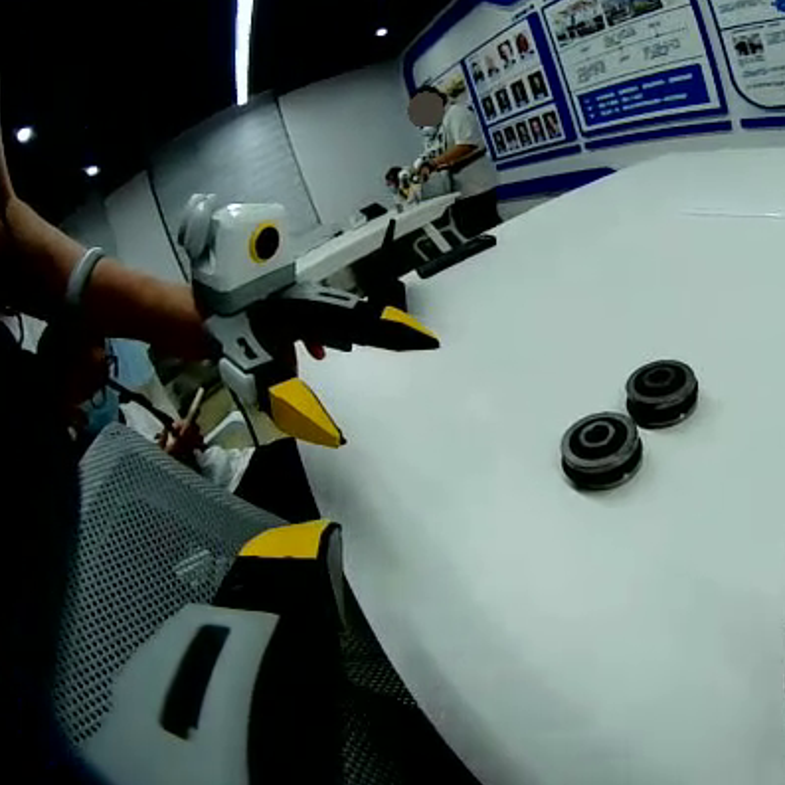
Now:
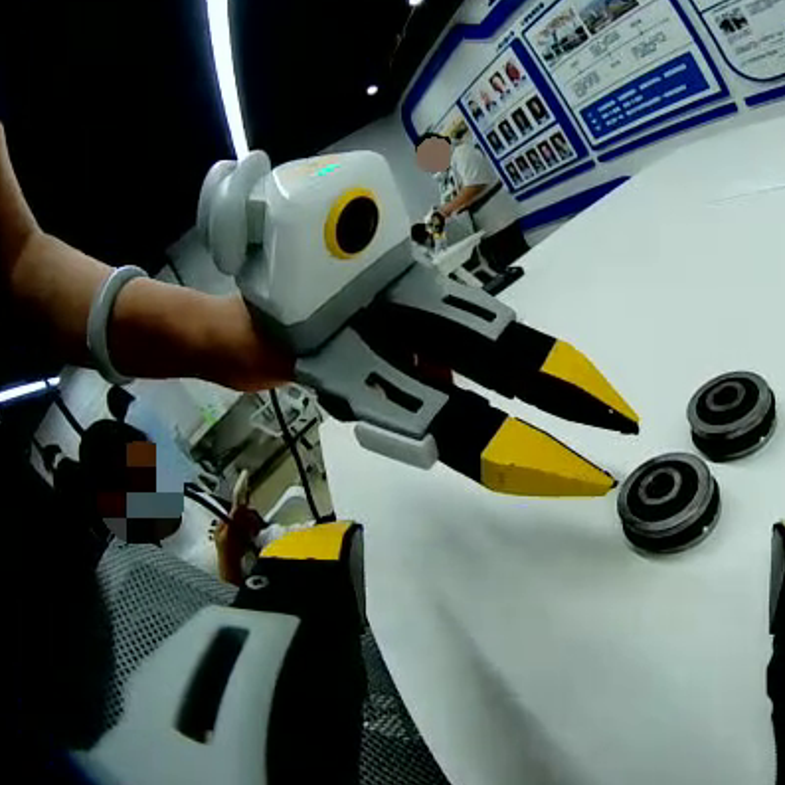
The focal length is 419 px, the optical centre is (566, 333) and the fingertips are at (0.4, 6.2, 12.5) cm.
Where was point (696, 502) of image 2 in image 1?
[623, 450]
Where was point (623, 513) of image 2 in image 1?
[564, 449]
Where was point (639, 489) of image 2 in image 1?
[580, 434]
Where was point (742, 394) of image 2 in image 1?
[672, 377]
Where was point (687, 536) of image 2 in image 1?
[611, 477]
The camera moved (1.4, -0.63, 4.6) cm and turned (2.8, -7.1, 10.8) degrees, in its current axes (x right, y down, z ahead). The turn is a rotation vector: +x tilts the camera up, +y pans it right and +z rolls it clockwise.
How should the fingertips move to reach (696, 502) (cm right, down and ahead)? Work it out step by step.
Match in image 1: (623, 450)
Lens distortion: too large to triangulate
Depth ~ 14.7 cm
Right of the camera ~ 5.0 cm
Down from the camera ~ 6.5 cm
From the fingertips = (right, down, depth) - fingertips = (5.0, 6.5, 14.7) - (0.4, 6.2, 12.5) = (4.6, 0.3, 2.2) cm
Between the fingers? no
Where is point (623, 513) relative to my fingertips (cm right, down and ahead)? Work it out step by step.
Match in image 1: (564, 449)
Lens distortion: too large to triangulate
Depth ~ 16.2 cm
Right of the camera ~ 2.4 cm
Down from the camera ~ 7.5 cm
From the fingertips = (right, down, depth) - fingertips = (2.4, 7.5, 16.2) - (0.4, 6.2, 12.5) = (2.0, 1.3, 3.7) cm
Between the fingers? no
